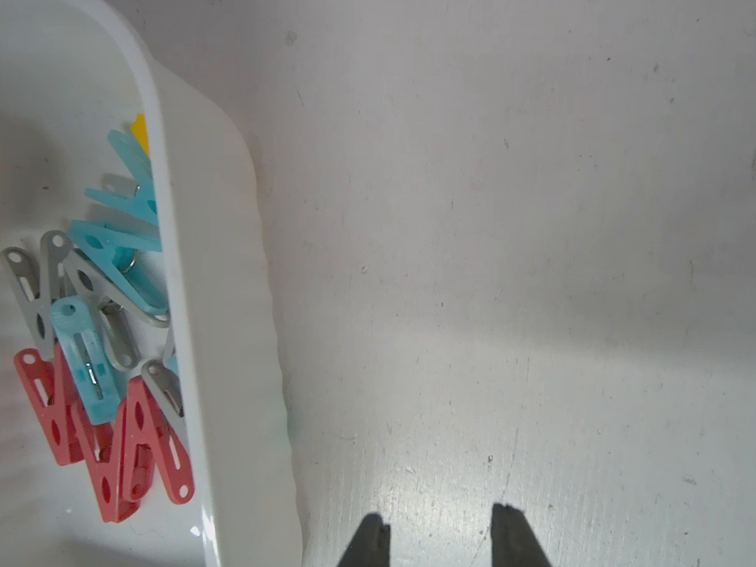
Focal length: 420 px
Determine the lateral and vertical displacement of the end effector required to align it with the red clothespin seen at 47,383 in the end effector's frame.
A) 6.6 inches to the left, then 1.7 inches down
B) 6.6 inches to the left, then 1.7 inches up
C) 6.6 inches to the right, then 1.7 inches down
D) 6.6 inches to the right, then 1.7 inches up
A)

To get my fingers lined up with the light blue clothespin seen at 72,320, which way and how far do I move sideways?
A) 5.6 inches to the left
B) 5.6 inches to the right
A)

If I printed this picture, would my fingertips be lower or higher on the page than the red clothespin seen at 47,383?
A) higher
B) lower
B)

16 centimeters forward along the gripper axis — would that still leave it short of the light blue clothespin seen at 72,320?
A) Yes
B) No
B)

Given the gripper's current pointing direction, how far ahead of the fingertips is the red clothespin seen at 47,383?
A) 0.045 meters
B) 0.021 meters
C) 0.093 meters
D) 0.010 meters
C)

